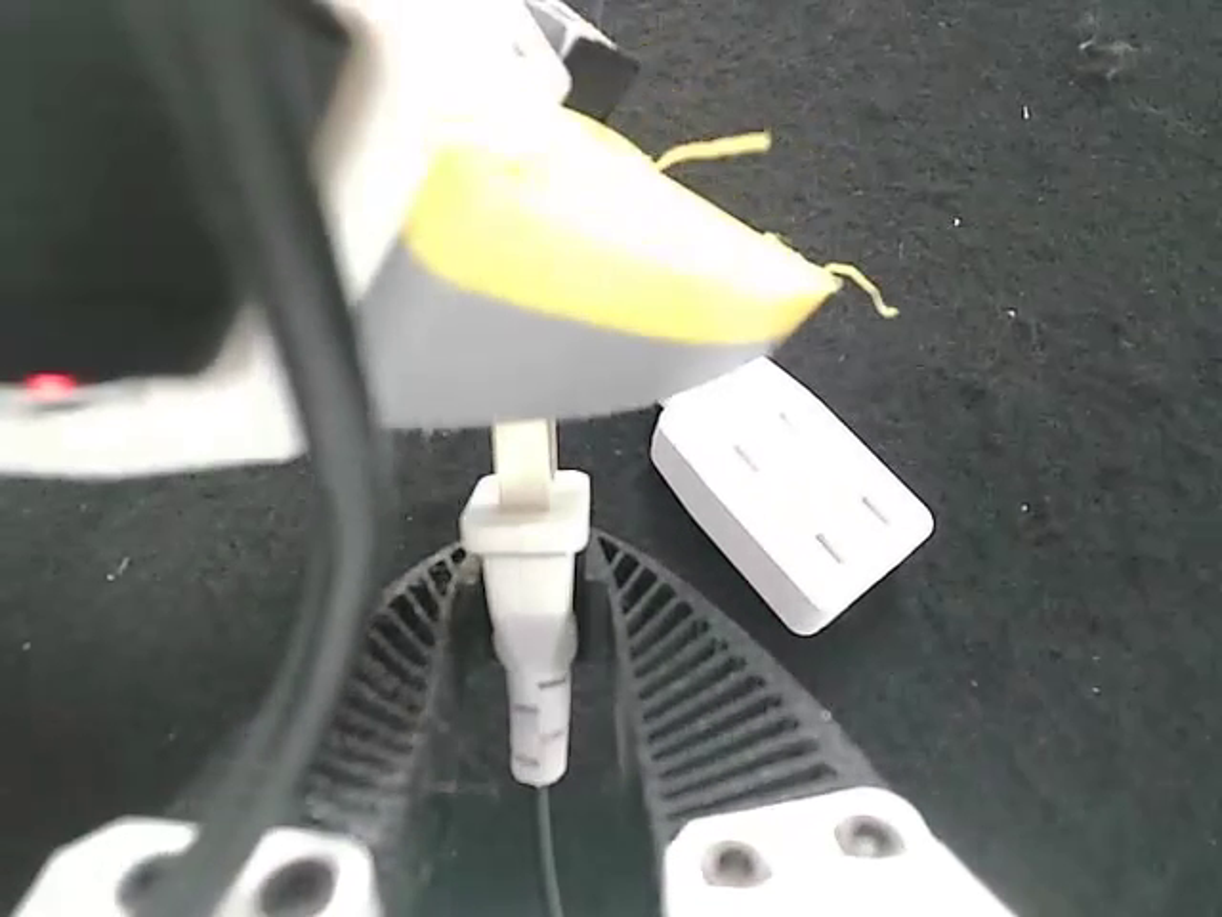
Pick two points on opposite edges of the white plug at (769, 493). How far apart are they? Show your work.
Actual size ≈ 3.3 cm
Edge pixels: (714, 542), (847, 427)
Size in the image = sqrt((847 - 714)^2 + (542 - 427)^2) = 176 px
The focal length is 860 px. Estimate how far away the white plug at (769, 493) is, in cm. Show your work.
Depth = focal length * actual size / size in the image = 860 * 3.3 / 176 = 16.1 cm
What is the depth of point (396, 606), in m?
0.107
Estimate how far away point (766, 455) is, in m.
0.158
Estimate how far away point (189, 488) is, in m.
0.167
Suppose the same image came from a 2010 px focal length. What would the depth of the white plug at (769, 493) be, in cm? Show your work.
Depth = focal length * actual size / size in the image = 2010 * 3.3 / 176 = 37.7 cm
